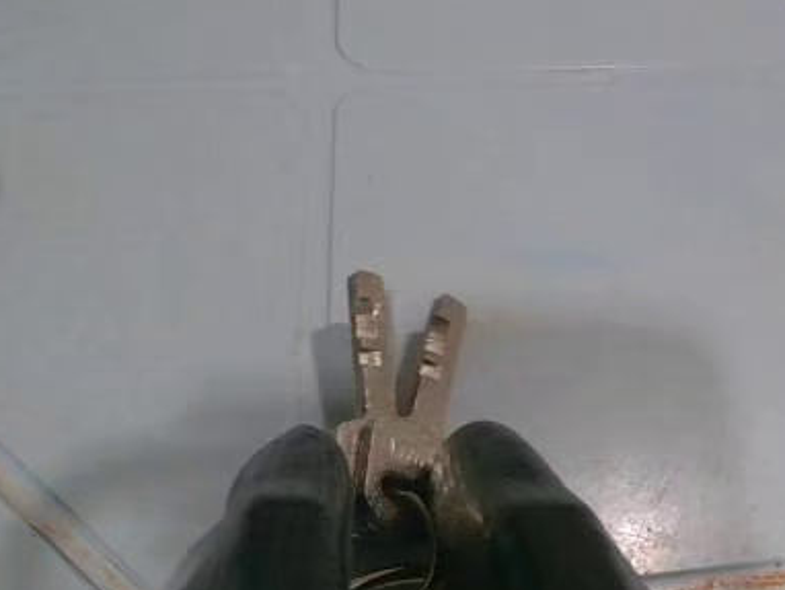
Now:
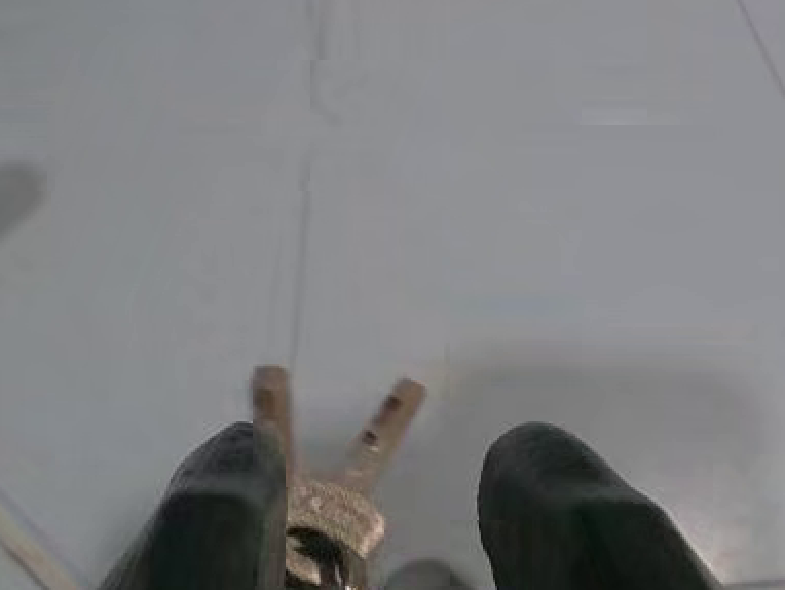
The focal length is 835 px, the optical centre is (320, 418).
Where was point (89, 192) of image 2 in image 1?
[100, 148]
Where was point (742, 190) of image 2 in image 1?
[781, 146]
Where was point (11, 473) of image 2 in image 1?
[30, 445]
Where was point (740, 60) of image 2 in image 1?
[771, 13]
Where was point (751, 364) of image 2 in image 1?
out of view
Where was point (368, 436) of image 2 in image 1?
moved
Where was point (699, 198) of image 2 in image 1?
[737, 154]
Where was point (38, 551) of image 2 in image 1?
[63, 527]
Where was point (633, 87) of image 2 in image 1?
[663, 40]
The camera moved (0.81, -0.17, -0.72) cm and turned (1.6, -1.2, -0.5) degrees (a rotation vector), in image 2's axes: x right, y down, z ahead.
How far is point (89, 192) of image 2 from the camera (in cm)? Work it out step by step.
Same point in image 1: (100, 148)
Lens distortion: small
Without the rotation = (100, 148) rotated by (-1.6, 1.2, 0.5) degrees = (123, 173)
Parallax in x = 123 − 89 = 34 px
Pixels from centre = 123 − 320 = -197 px
Depth = (focal length × move right − pixels from centre × move ahead) / parallax = (835 × 0.81 − (-197) × (-0.72)) / 34 = (676.35 − 141.84) / 34 = 534.51 / 34 = 15.7 cm
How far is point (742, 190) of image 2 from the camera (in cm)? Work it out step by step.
Same point in image 1: (781, 146)
Lens distortion: small
Without the rotation = (781, 146) rotated by (-1.6, 1.2, 0.5) degrees = (802, 173)
Parallax in x = 802 − 742 = 60 px
Pixels from centre = 802 − 320 = 482 px
Depth = (focal length × move right − pixels from centre × move ahead) / parallax = (835 × 0.81 − 482 × (-0.72)) / 60 = (676.35 − (-347.04)) / 60 = 1023.39 / 60 = 17.1 cm
